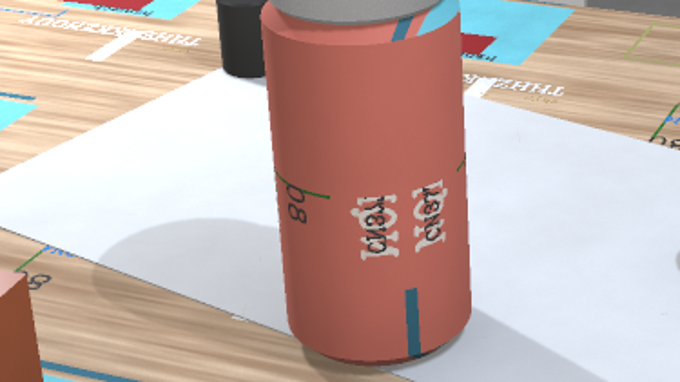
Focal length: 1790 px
- Say which is more distant from the camera: the point at 252,42 or the jar @ 369,140.
- The point at 252,42
- When you look at this picture and think about how far things are from the camera, which would you say is nearer, the point at 350,35 or the cylinder @ 242,29?
- The point at 350,35
- What's the 3D distance the jar @ 369,140 to the point at 372,223 (centimetres)?
- 3.0 cm
- how far away is the cylinder @ 242,29 from the point at 341,104
(in centimetres)
- 27.9 cm
- Guess how far the point at 233,8 is from the lens. (in centimetres)
- 83.2 cm
- What depth would a depth sensor at the camera report for the point at 238,335 (centimetres)?
- 64.0 cm
- Work out how far the point at 412,105 is from the camera's viewpoint. (in centimetres)
- 56.7 cm
